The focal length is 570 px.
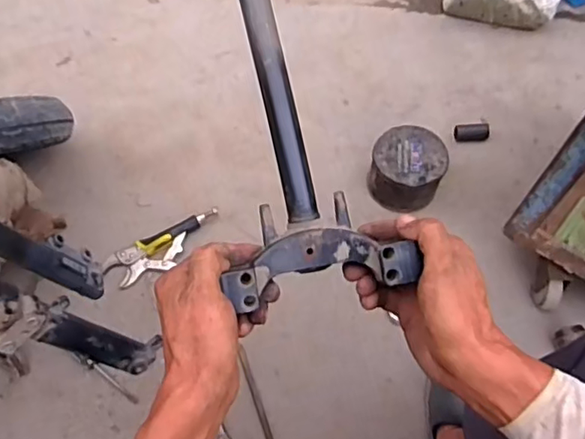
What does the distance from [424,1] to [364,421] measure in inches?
36.39

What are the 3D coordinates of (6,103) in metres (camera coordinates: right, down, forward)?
(-0.419, -0.169, 0.836)

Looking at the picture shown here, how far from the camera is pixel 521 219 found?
83.6 centimetres

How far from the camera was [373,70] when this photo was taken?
1.186 m

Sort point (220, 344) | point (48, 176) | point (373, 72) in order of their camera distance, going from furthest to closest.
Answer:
point (373, 72), point (48, 176), point (220, 344)

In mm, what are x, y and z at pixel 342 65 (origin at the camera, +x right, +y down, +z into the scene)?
(103, -318, 1200)

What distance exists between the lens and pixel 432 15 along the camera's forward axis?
4.069ft

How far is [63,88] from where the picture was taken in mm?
1194

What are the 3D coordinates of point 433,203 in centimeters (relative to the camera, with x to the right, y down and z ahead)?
(25.0, -2.7, 101.8)

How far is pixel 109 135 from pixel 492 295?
0.772 m

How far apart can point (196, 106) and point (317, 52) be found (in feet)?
0.951

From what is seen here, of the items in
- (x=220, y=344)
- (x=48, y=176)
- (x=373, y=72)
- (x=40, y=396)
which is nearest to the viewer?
(x=220, y=344)

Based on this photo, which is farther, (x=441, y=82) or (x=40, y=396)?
(x=441, y=82)

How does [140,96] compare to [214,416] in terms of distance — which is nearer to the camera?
[214,416]

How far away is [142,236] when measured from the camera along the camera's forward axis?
3.352ft

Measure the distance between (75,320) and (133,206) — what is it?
552mm

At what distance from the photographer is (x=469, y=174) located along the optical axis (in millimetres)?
1063

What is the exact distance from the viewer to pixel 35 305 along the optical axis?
1.618 ft

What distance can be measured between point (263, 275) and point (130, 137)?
0.780 metres

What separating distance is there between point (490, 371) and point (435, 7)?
1085mm

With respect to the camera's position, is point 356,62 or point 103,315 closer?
point 103,315

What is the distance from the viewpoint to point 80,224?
40.51 inches

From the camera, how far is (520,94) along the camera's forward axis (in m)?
1.146
